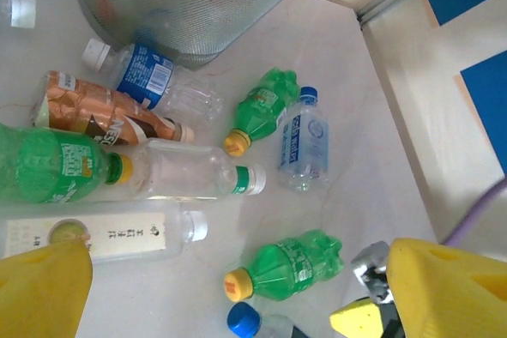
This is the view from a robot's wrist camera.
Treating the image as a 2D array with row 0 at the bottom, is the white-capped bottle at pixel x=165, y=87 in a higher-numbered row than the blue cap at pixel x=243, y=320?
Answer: yes
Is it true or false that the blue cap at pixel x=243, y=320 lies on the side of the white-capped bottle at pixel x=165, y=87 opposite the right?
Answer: false
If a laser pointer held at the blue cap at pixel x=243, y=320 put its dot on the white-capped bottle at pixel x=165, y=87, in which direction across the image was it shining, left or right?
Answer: left
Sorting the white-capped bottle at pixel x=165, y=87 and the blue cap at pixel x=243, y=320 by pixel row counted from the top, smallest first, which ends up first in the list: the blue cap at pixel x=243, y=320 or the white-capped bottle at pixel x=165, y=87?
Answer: the white-capped bottle
